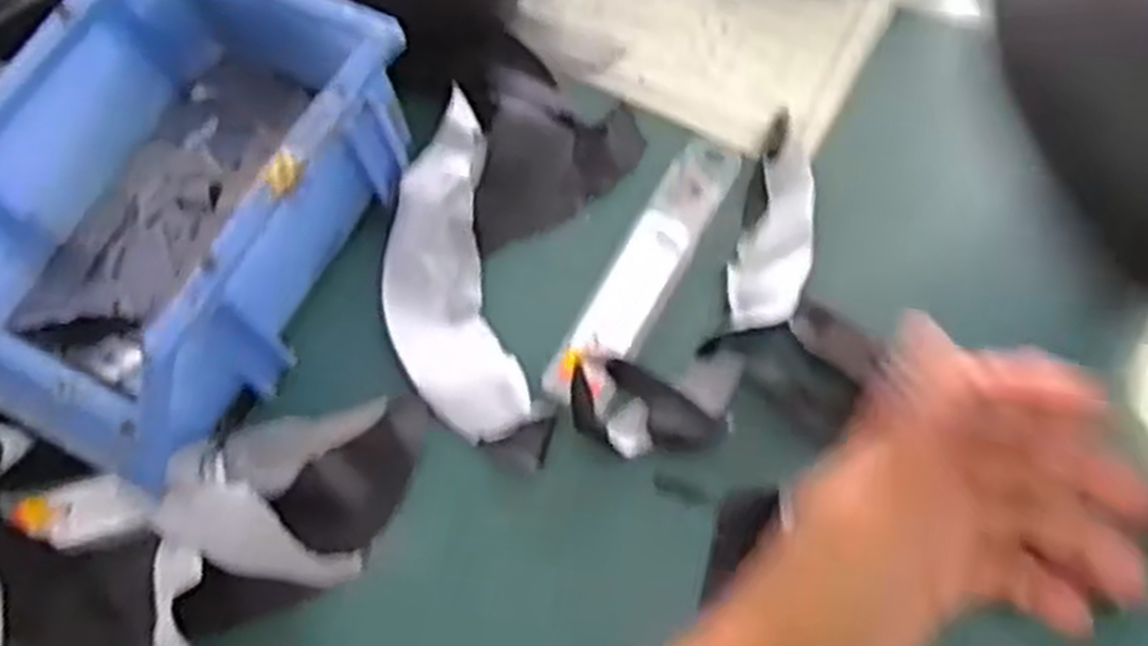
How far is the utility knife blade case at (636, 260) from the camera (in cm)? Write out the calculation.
Edge pixels: (717, 146), (564, 401)
Actual size ≈ 11.5 cm
Size in the image = √((717 - 564)² + (401 - 146)²) = 297 px
Focal length ≈ 1080 px
Depth = focal length · actual size / size in the image = 1080 · 11.5 / 297 = 41.8 cm
